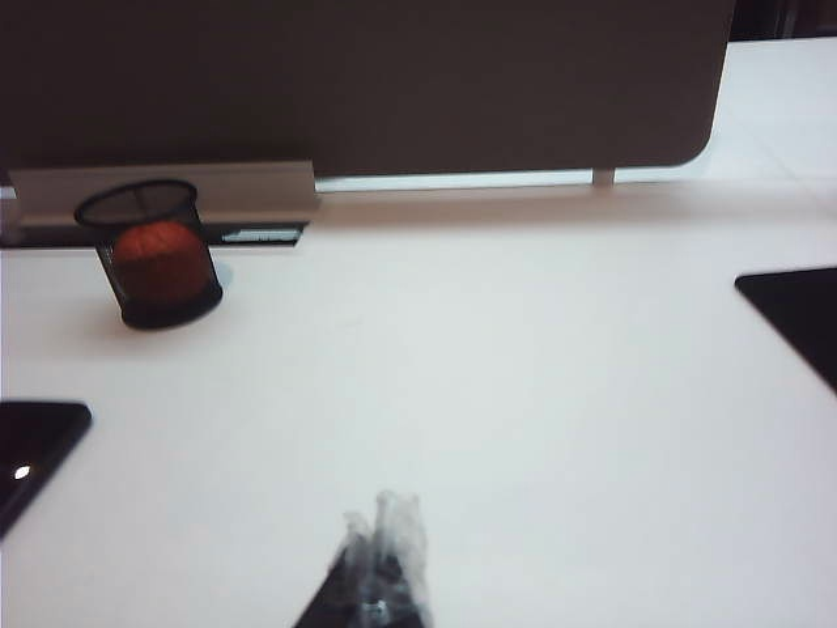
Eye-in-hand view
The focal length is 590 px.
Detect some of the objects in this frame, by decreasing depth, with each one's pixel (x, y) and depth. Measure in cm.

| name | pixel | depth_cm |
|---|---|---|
| dark desk divider panel | [355, 87] | 63.3 |
| red ball | [157, 263] | 47.0 |
| black mesh cup | [153, 253] | 46.6 |
| black tablet | [801, 305] | 45.4 |
| black smartphone | [35, 437] | 37.6 |

